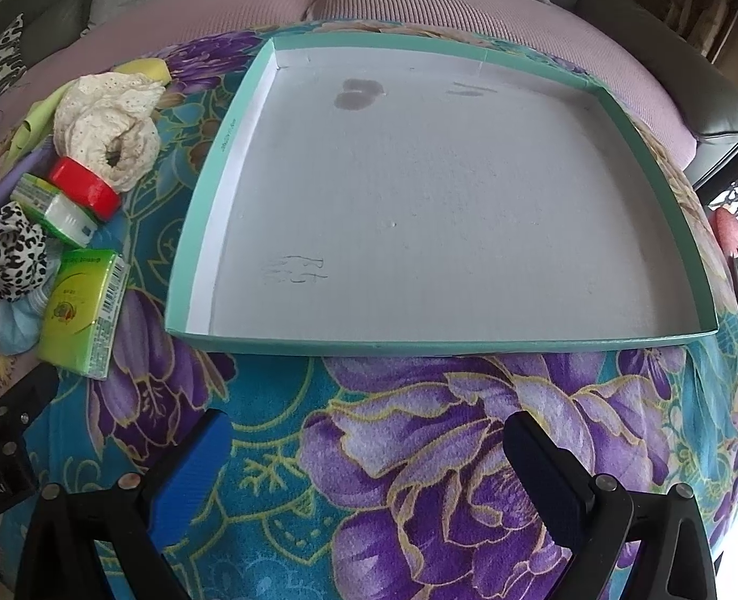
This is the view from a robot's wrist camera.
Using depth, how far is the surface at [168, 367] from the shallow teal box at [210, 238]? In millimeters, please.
It comes to 65 millimeters.
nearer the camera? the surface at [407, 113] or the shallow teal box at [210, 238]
I'd say the shallow teal box at [210, 238].
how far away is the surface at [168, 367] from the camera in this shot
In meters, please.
0.131 meters, roughly.
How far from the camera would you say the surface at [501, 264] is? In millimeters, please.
Roughly 153 millimeters from the viewpoint.
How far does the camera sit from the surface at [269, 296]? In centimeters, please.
I'd estimate 14.4 centimeters.
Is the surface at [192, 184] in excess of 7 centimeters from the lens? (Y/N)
Y
